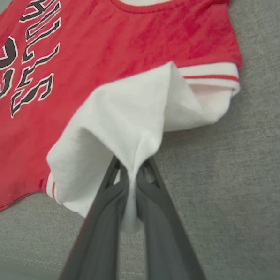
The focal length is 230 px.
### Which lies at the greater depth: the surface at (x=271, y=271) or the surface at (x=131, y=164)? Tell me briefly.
The surface at (x=271, y=271), by depth.

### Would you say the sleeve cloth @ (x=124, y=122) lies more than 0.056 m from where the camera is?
Yes.

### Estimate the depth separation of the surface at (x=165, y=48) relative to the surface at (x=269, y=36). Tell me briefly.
0.025 m.

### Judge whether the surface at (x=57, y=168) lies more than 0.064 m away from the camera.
Yes.

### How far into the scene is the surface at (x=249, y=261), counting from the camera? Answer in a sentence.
That's 0.115 m.

